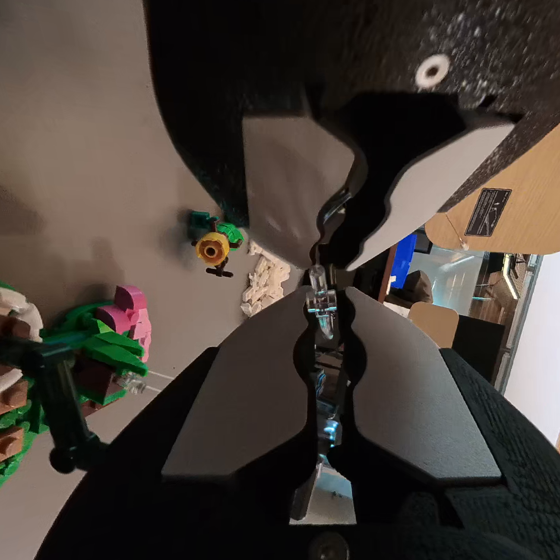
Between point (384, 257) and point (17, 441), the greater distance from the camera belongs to point (384, 257).
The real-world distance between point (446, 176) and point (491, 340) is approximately 163 cm.
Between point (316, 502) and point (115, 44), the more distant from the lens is point (316, 502).
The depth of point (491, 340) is 142 cm.
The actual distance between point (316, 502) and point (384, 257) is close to 433 cm.
